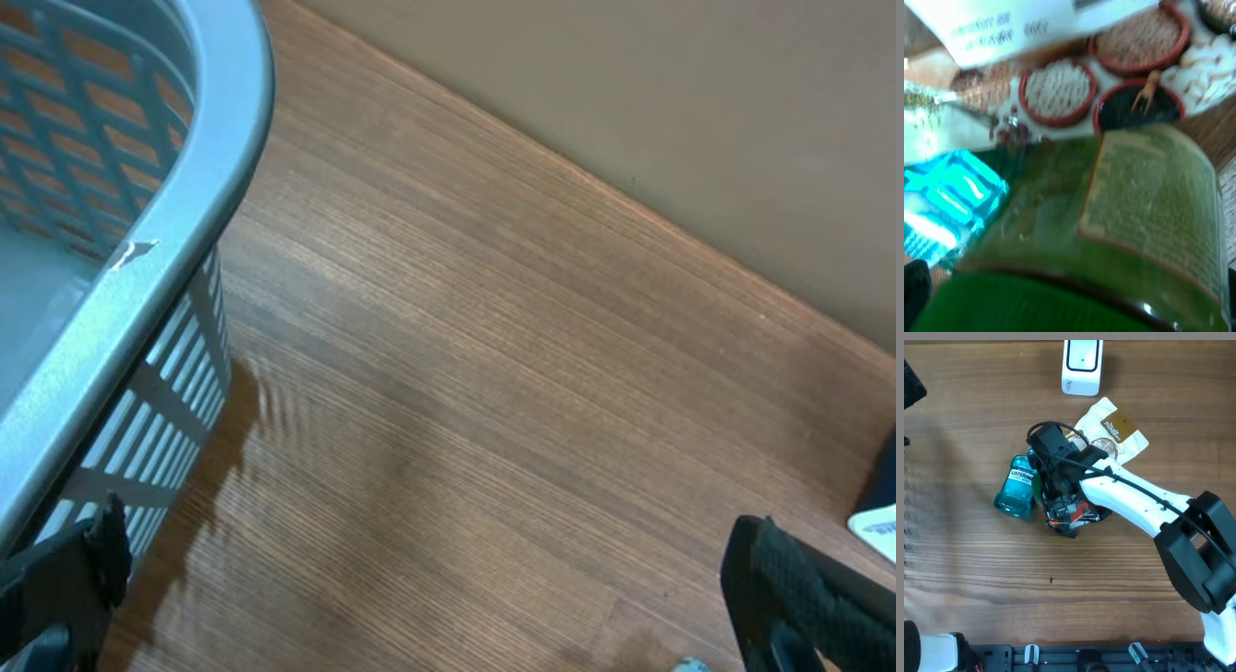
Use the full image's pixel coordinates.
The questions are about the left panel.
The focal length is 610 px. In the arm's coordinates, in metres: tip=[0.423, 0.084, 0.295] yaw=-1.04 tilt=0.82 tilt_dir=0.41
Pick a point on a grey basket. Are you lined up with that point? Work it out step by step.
Grey basket: at (48, 281)
Going straight down, the gripper lands at: (354, 557)
Gap right in the picture ≈ -0.207 m
Gap up in the picture ≈ 0.165 m
Picture right, in the arm's axes = (cos(yaw), sin(yaw)) = (cos(-1.04), sin(-1.04)) = (0.506, -0.862)
Picture up, in the arm's axes = (-sin(yaw), cos(yaw)) = (0.862, 0.506)
Move = gap right × picture right + gap up × picture up = -0.207 × (0.506, -0.862) + 0.165 × (0.862, 0.506) = (0.037, 0.262) m
New position = tip + move = (0.423, 0.084) + (0.037, 0.262) = (0.460, 0.346) m
Length of the move = √(0.037² + 0.262²) = 0.265 m
Lined up (within 0.02 m)? 0.265 ≥ 0.02, so no
